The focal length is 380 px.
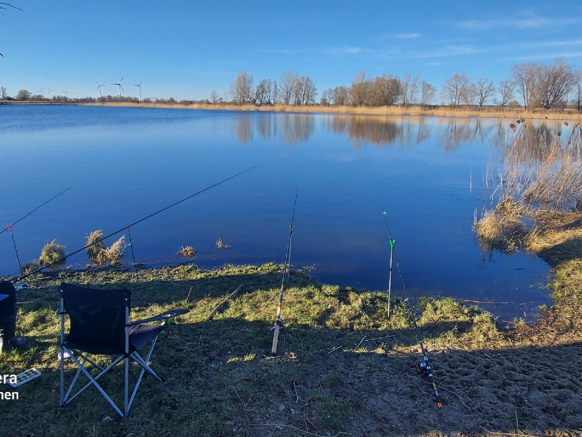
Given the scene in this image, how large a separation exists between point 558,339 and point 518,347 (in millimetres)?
560

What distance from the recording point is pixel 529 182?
1057 centimetres

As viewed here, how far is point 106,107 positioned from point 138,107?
6064 mm

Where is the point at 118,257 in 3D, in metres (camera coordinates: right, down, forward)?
(-2.94, 0.66, 6.43)

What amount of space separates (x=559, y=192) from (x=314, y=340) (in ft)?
28.5

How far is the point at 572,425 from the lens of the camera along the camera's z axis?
254 centimetres

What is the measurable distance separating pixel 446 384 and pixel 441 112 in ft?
160

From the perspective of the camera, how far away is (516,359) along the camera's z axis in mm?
3387

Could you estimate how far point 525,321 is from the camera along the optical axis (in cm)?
450

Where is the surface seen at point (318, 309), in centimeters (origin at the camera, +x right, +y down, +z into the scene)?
(32, 105, 434)

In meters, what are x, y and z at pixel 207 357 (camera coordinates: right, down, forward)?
(-0.73, 1.21, 3.30)

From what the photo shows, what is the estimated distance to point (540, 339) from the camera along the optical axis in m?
3.82

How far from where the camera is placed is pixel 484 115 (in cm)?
4325

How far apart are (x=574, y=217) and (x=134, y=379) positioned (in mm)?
9578

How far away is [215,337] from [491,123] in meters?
40.1

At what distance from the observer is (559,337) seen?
3.85m

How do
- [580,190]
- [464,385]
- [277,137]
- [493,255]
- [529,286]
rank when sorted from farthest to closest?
[277,137]
[580,190]
[493,255]
[529,286]
[464,385]

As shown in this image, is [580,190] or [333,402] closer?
[333,402]

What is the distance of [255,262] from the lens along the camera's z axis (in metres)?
6.31

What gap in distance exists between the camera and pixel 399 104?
200ft

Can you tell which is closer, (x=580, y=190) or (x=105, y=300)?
(x=105, y=300)

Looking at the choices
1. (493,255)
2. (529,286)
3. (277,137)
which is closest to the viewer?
(529,286)

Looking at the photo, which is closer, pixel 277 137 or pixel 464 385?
pixel 464 385
